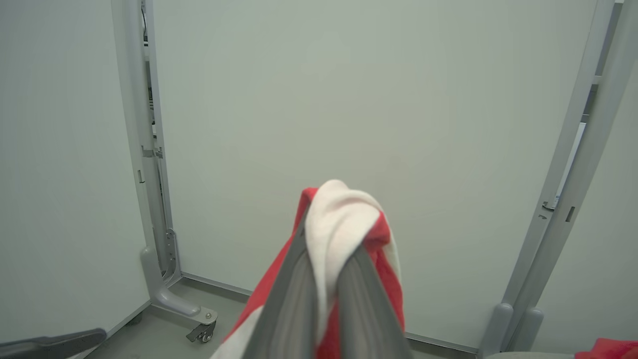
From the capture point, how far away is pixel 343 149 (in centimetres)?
58.2

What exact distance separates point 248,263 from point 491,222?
0.654m

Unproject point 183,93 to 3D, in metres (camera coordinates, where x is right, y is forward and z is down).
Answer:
(-0.362, 0.642, -0.229)

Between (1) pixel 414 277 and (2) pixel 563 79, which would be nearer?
(2) pixel 563 79

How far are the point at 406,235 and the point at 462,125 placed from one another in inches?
10.98

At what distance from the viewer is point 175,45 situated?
605 millimetres

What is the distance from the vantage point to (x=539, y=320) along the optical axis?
0.549m

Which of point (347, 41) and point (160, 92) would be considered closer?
point (347, 41)

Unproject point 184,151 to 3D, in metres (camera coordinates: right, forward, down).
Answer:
(-0.387, 0.696, -0.078)

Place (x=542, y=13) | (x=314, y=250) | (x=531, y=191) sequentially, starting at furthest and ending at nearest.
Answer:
(x=531, y=191) → (x=542, y=13) → (x=314, y=250)

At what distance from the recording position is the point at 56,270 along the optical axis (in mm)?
458

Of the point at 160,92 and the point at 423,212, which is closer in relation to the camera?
the point at 423,212

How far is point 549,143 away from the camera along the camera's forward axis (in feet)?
1.563

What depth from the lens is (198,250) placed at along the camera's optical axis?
781mm

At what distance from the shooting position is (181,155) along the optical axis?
2.304 feet

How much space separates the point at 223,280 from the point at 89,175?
47.9 centimetres

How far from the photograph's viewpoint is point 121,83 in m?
0.532

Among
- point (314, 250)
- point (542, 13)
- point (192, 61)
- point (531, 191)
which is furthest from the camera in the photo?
point (192, 61)

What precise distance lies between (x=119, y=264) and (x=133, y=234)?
0.248ft

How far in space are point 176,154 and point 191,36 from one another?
322 millimetres

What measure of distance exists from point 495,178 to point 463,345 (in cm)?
45.8

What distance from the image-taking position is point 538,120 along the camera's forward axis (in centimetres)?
47.0

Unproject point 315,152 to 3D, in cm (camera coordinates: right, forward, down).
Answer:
(-0.8, 60.1, -6.4)
